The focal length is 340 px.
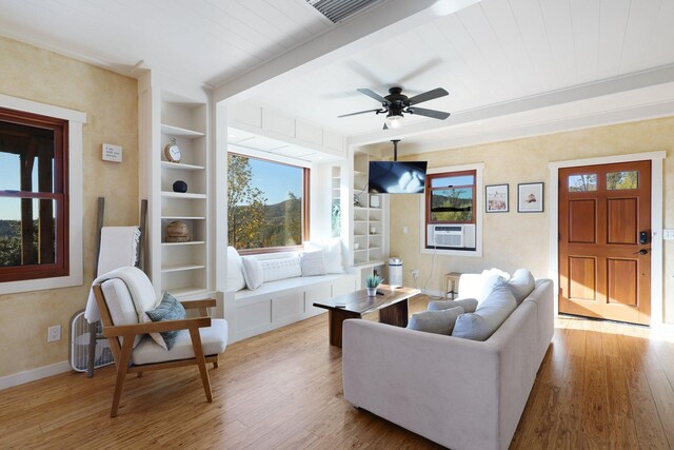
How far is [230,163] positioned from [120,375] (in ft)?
9.31

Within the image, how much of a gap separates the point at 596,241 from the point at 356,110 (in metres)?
3.40

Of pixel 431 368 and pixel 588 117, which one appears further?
pixel 588 117

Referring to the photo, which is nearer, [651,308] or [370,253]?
[651,308]

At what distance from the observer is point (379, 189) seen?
5.15m

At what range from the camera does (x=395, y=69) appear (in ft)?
9.77

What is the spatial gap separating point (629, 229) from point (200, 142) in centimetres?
498

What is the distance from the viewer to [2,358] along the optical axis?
251 cm

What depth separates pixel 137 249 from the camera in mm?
2908

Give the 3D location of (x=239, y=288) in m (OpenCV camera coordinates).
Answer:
(-1.12, 0.73, 3.90)

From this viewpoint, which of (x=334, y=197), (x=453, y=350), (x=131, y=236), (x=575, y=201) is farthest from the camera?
(x=334, y=197)

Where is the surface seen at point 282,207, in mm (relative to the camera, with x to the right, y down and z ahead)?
(-812, -268, 5090)

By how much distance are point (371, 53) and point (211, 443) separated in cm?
289

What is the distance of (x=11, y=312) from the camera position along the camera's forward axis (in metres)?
2.54

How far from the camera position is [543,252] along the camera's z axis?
4629 millimetres

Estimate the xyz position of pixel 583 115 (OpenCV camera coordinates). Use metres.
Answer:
(3.02, -1.34, 4.16)

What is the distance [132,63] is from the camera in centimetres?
291

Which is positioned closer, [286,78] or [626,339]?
[286,78]

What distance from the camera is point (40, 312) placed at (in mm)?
2668

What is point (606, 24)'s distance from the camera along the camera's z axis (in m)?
2.31

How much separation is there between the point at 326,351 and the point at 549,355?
6.83ft

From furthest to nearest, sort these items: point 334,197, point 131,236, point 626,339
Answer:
1. point 334,197
2. point 626,339
3. point 131,236

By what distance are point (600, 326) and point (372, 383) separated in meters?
3.52
